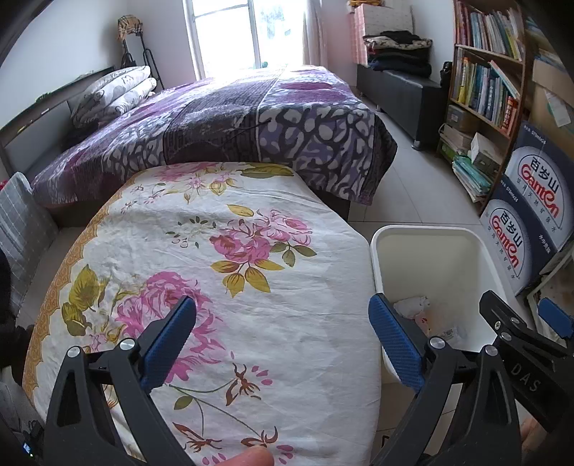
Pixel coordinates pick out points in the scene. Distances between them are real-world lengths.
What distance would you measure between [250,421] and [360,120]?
0.554 meters

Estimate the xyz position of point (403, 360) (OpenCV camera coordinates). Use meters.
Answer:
(0.049, 0.049, 0.069)

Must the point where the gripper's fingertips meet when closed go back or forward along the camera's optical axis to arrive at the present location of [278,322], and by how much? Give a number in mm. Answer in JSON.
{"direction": "forward", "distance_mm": 96}

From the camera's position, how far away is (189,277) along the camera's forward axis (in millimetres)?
271

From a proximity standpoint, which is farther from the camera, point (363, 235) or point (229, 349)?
point (363, 235)

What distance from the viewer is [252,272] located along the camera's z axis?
27.2 cm

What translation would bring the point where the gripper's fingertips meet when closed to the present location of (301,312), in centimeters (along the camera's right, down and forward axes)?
(2.1, 4.7, 10.0)

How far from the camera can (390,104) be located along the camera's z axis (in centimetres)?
115.0

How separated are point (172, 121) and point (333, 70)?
6.805ft

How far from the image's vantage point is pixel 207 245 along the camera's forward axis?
0.308 m

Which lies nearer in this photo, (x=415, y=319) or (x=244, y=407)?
(x=244, y=407)

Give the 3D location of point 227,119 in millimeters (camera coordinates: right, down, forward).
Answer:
(-130, -280, 458)

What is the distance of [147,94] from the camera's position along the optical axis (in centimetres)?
132.6

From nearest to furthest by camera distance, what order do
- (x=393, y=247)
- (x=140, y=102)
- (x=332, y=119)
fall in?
(x=393, y=247)
(x=332, y=119)
(x=140, y=102)

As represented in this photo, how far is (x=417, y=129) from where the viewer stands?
0.893 metres

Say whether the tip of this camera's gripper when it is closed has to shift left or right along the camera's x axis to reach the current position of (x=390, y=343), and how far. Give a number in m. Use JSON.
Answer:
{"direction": "right", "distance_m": 0.049}

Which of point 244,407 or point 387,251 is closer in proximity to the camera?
point 244,407

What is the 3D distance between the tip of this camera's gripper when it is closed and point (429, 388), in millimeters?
98

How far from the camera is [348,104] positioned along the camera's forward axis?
0.450 metres

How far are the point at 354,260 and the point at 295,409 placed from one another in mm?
189

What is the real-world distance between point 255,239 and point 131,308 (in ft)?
0.675

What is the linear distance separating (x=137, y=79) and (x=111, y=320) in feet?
6.300

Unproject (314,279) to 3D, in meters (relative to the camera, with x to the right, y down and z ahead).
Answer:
(0.037, 0.049, 0.257)

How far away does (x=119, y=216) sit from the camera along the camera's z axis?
1.217 feet

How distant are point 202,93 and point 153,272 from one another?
0.846 metres

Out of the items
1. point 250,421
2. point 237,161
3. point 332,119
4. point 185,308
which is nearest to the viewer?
point 185,308

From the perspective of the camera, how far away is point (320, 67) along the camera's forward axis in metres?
1.243
